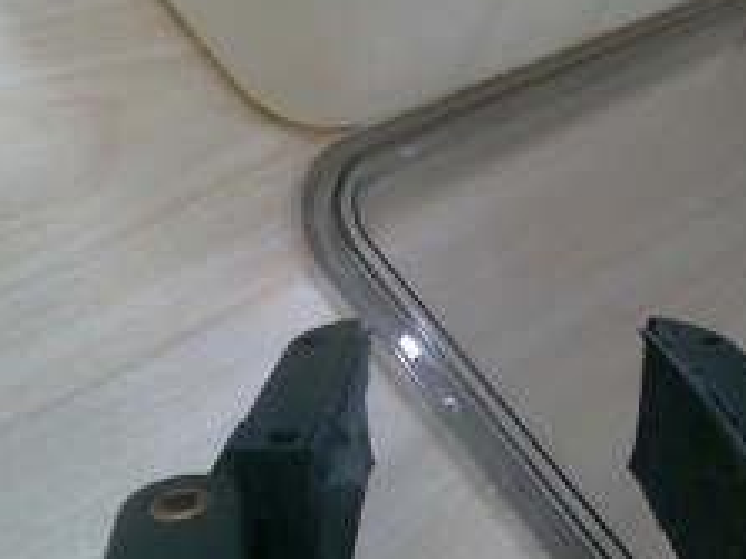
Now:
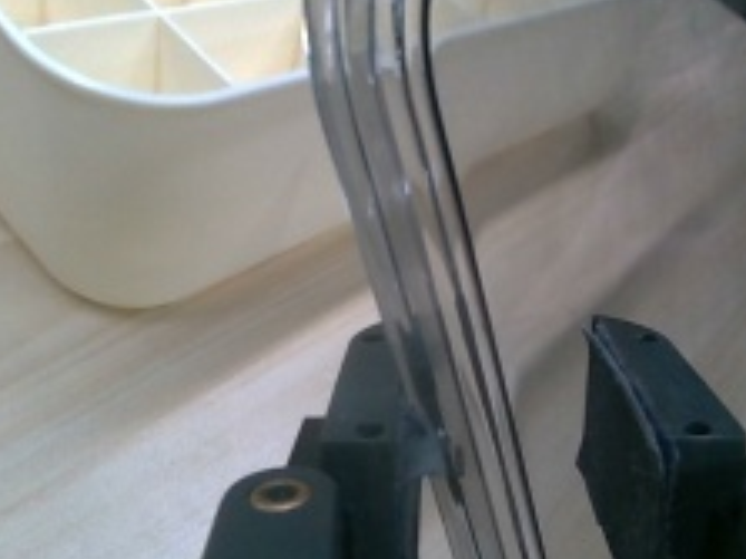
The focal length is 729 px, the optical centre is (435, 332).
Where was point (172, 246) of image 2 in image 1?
[377, 51]
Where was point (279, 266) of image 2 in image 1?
[468, 98]
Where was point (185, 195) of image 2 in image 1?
out of view
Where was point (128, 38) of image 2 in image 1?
out of view
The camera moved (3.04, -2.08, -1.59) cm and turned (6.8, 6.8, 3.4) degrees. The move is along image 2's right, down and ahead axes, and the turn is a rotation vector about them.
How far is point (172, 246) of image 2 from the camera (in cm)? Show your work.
In image 1: (377, 51)
Lens distortion: small
Corrected for the turn = (377, 51) rotated by (-6.8, -6.8, -3.4) degrees = (279, 149)
Disparity in x = 279 - 172 = 107 px
Pixels from centre = 279 - 435 = -156 px
Depth = (focal length · move right - pixels from centre · move ahead) / disparity = (729 · 3.04 - (-156) · (-1.59)) / 107 = (2216.16 - 248.04) / 107 = 1968.12 / 107 = 18.4 cm
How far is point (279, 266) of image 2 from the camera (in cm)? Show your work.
In image 1: (468, 98)
Lens distortion: small
Corrected for the turn = (468, 98) rotated by (-6.8, -6.8, -3.4) degrees = (371, 191)
Disparity in x = 371 - 279 = 92 px
Pixels from centre = 371 - 435 = -64 px
Depth = (focal length · move right - pixels from centre · move ahead) / disparity = (729 · 3.04 - (-64) · (-1.59)) / 92 = (2216.16 - 101.76) / 92 = 2114.4 / 92 = 23.0 cm
